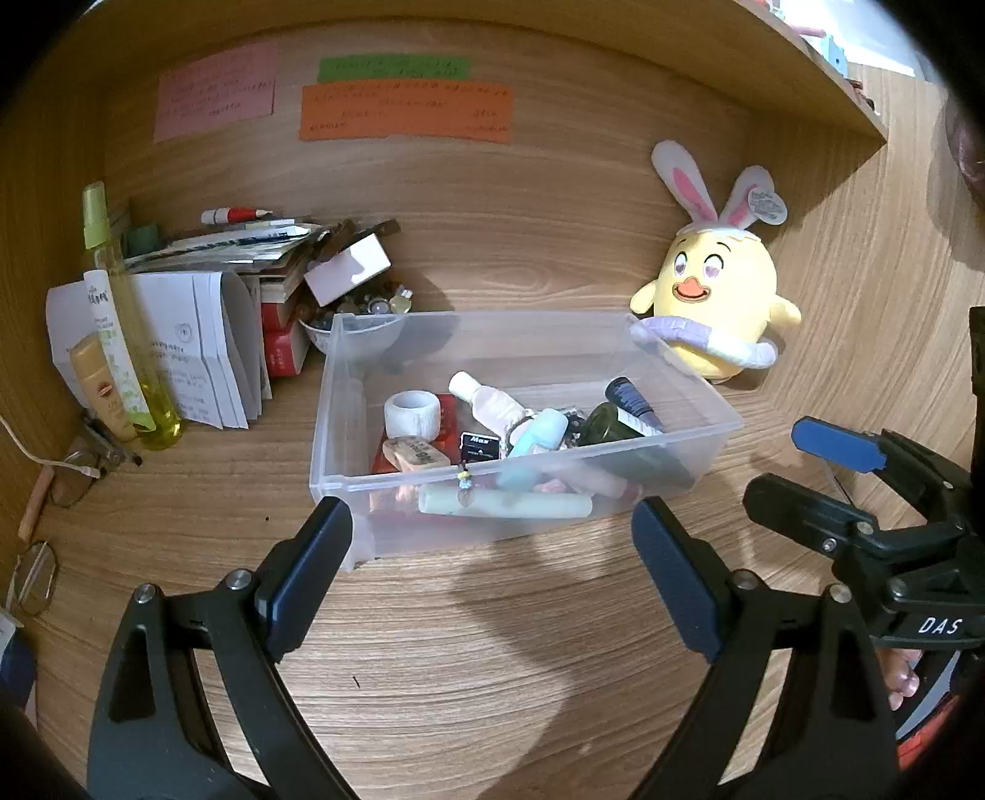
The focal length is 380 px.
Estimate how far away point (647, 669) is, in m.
0.152
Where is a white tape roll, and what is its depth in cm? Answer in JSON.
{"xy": [412, 412], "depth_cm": 23.8}
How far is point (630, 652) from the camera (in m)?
0.161
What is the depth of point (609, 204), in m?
0.379
